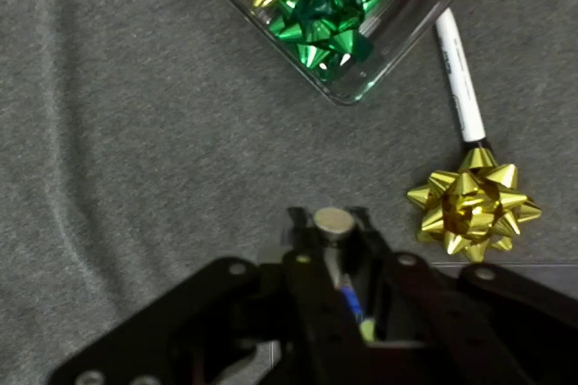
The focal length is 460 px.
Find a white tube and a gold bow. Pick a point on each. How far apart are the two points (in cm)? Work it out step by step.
White tube: pixel (458, 71), depth ≈ 29.2 cm
Gold bow: pixel (472, 202), depth ≈ 28.2 cm
Gap in the image plane ≈ 8.2 cm
Depth gap = 29.2 - 28.2 = 1.0 cm
Total distance = sqrt(gap in the image plane^2 + depth gap^2) = sqrt(8.2^2 + 1.0^2) = 8.3 cm
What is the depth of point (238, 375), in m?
0.33
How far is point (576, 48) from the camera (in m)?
0.30
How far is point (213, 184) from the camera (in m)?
0.30
